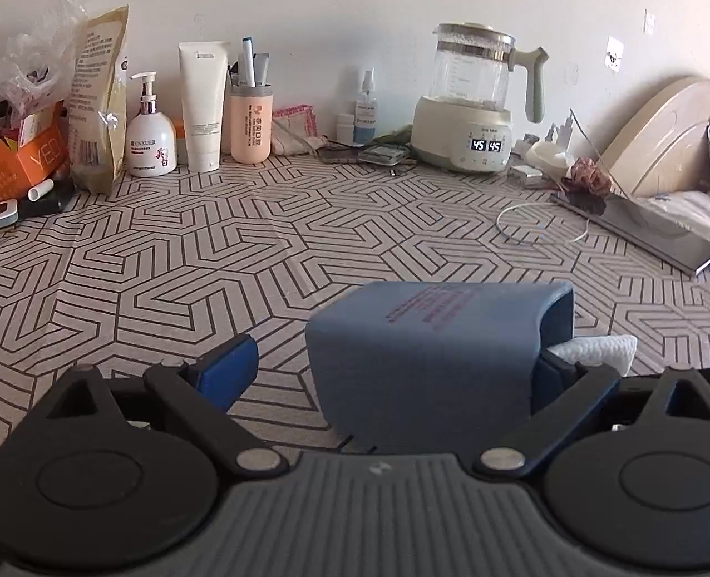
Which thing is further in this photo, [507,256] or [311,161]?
[311,161]

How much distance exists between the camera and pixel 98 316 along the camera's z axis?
256 mm

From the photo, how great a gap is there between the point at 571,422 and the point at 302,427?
0.526 feet

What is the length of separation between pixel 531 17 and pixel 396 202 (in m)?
0.629

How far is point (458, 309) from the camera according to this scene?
5.91 inches

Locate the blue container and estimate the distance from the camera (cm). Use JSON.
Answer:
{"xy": [429, 344], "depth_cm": 13.6}

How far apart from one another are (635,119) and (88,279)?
1.305 metres

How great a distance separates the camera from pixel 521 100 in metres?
0.649

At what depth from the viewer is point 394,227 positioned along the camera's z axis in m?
0.422

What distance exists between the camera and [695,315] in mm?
302

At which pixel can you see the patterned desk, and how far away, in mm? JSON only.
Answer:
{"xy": [217, 255], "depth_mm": 347}

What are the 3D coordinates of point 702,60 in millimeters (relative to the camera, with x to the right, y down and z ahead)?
(1356, -844, 998)

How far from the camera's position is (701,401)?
0.211 feet

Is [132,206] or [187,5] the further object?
[187,5]

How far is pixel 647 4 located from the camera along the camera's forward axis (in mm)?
784

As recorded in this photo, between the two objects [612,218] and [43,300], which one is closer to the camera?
[43,300]

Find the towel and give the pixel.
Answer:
(596, 350)

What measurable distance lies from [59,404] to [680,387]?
0.140 meters

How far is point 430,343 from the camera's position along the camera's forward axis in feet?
0.446

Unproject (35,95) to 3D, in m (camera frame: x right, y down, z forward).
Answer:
(-0.370, -0.202, 0.328)
